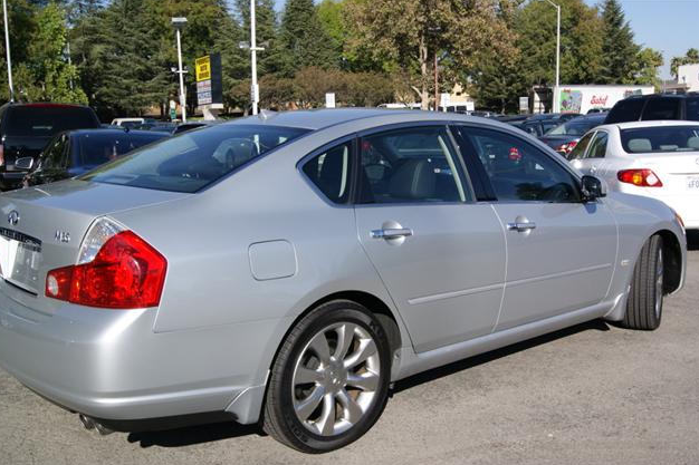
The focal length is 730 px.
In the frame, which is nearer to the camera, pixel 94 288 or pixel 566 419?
pixel 94 288

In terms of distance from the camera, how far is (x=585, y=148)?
32.0ft

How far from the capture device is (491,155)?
15.0 ft

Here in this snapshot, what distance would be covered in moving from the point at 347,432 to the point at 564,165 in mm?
2358

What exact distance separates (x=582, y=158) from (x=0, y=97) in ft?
185

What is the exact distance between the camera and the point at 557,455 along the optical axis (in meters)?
3.55

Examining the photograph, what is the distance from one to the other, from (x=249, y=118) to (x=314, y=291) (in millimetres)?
1586

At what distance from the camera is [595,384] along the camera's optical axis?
4.50 metres

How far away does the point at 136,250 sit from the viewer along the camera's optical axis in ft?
9.68

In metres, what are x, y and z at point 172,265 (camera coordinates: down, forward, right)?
(0.13, 2.95, -0.71)

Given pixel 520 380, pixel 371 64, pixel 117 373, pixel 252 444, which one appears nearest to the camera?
pixel 117 373

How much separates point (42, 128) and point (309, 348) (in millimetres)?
11388

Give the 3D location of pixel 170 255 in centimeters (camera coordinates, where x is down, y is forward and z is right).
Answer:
(9, 297, -73)

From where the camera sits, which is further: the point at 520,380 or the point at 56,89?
the point at 56,89

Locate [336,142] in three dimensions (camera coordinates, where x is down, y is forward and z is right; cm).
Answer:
(-46, 374, -7)

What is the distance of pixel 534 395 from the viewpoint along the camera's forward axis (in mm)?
4309

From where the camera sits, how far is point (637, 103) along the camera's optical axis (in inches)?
503

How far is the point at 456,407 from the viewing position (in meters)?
4.14

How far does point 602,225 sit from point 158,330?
3133mm

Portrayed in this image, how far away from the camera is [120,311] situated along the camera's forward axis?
2913 millimetres

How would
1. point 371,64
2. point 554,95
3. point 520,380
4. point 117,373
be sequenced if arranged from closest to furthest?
point 117,373
point 520,380
point 554,95
point 371,64

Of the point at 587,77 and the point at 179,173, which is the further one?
the point at 587,77

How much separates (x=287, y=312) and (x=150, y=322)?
61cm
